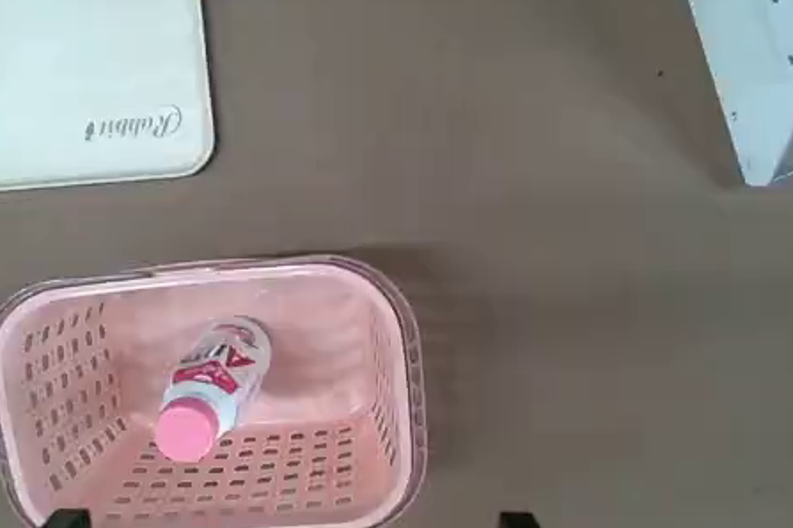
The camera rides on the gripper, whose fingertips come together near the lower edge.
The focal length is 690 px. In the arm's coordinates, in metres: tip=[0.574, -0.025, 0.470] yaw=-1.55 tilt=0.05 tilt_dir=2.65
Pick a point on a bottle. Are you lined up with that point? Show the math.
Bottle: pixel (208, 387)
Spot straight below the gripper: (347, 268)
Error right in the image ~ -0.090 m
Error up in the image ~ -0.060 m
Image right, in the arm's axes = (cos(yaw), sin(yaw)) = (cos(-1.55), sin(-1.55)) = (0.021, -1.000)
Image up, in the arm's axes = (-sin(yaw), cos(yaw)) = (1.000, 0.021)
Move = error right * image right + error up * image up = -0.090 * (0.021, -1.000) + (-0.060) * (1.000, 0.021) = (-0.062, 0.089) m
Goal = tip + move = (0.574, -0.025) + (-0.062, 0.089) = (0.512, 0.064) m
Length of the move = sqrt((-0.062)**2 + 0.089**2) = 0.108 m
Lined up (within 0.02 m)? 0.108 >= 0.02, so no
